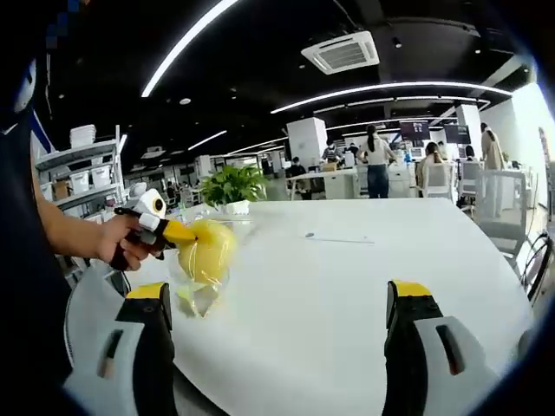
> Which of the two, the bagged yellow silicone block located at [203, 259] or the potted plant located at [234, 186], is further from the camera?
potted plant
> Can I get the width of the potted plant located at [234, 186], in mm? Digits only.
340
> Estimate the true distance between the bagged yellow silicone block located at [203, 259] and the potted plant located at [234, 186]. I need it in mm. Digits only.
731
